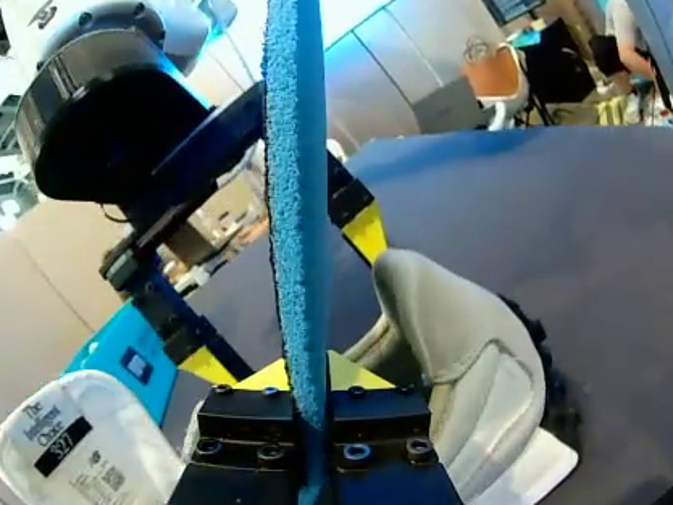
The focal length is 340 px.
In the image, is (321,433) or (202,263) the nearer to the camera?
(321,433)

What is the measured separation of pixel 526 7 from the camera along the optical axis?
61.46 inches

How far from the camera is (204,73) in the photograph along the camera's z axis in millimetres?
1960

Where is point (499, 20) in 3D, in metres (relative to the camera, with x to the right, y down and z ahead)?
(1.254, -1.677, 1.887)

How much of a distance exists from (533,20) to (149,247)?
2.63 m

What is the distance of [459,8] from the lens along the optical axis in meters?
1.82

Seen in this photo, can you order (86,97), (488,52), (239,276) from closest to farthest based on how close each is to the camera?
(86,97), (239,276), (488,52)

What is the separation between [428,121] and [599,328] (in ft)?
4.78

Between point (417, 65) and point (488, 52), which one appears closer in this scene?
point (488, 52)

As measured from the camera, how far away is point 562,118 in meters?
1.74

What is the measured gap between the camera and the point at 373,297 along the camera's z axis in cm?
33.8

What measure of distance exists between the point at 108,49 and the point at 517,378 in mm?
172

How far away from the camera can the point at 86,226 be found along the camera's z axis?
2174 mm

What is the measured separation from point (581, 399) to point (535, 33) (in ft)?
7.94

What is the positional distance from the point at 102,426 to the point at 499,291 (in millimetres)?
254

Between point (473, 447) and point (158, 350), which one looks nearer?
point (473, 447)

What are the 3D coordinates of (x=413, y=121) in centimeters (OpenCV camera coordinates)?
(50.6, -82.6, 203.4)

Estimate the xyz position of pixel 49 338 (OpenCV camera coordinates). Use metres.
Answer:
(-1.817, 0.607, 1.566)

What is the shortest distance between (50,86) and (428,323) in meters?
0.14

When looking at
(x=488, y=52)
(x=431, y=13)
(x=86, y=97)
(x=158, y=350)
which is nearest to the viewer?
(x=86, y=97)

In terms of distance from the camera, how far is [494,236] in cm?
27.8

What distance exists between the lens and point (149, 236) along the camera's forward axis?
0.501 ft

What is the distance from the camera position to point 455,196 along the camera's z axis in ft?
1.25
